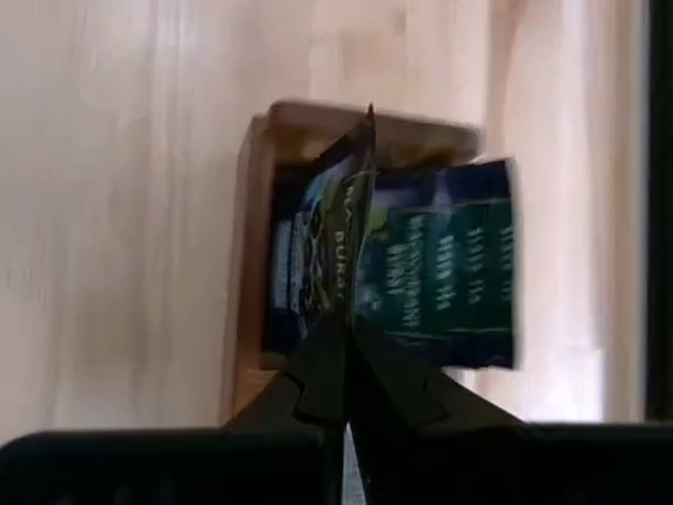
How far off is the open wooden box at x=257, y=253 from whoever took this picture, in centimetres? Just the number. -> 14.1
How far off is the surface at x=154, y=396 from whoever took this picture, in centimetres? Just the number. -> 17.3
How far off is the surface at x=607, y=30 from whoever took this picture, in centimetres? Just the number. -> 24.8
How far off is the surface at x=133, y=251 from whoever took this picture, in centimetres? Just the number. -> 17.4
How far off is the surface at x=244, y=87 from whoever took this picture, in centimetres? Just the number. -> 19.0
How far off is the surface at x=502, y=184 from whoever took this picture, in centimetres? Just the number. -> 14.2
